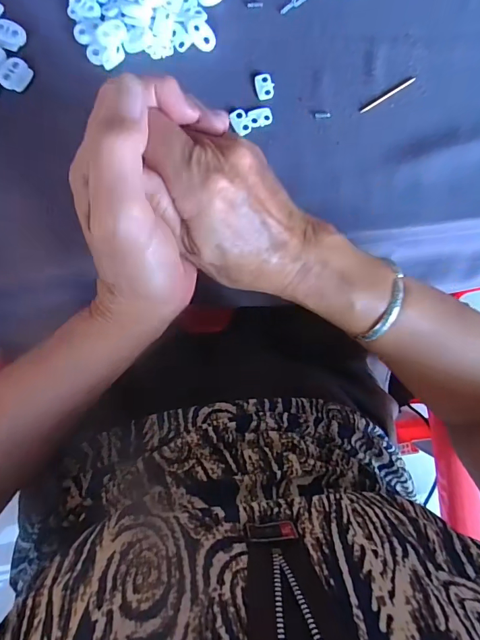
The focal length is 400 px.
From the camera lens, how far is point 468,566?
202 mm

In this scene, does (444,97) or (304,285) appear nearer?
(304,285)

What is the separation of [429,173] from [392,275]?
0.13 meters

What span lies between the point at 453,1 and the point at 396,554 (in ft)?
1.37

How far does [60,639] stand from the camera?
0.17 metres

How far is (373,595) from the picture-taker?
175mm

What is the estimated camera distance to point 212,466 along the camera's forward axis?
0.807 ft

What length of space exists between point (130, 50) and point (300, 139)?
0.14m

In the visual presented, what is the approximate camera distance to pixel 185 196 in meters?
0.19

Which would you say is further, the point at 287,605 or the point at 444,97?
the point at 444,97

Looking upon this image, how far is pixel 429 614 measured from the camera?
0.544 ft

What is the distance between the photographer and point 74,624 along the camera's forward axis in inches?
6.55

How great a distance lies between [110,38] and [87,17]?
0.02 meters

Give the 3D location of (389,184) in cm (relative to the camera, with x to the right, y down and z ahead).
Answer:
(12.0, -10.9, 31.9)

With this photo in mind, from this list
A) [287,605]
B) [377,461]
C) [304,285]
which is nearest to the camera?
[287,605]

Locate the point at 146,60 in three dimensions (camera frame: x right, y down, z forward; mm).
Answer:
(-69, -192, 293)

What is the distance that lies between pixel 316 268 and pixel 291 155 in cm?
12.1

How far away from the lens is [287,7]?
12.21 inches

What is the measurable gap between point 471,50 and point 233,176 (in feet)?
0.94

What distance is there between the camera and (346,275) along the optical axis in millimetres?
240

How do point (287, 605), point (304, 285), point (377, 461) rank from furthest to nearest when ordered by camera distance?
point (377, 461) → point (304, 285) → point (287, 605)

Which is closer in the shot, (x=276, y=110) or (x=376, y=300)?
(x=376, y=300)

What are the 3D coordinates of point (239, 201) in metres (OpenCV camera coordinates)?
(0.000, -0.059, 0.197)
